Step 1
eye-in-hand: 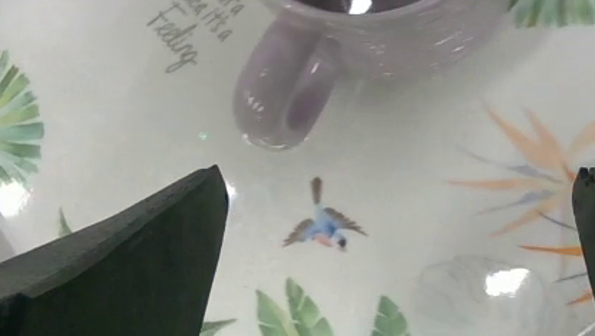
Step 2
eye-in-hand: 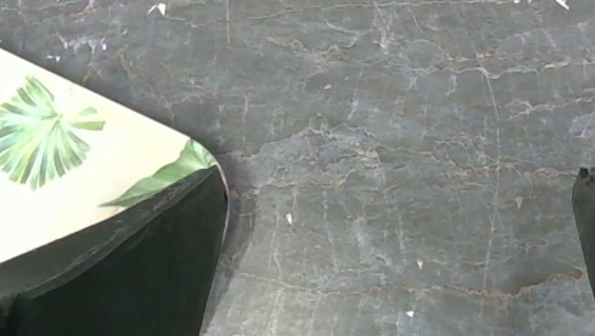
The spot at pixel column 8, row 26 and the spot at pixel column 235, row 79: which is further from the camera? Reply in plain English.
The spot at pixel column 8, row 26 is farther.
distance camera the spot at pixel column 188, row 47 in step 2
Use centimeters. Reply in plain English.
The camera is 37.9 cm from the spot at pixel column 188, row 47 in step 2.
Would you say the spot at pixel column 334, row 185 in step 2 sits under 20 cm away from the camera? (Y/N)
N
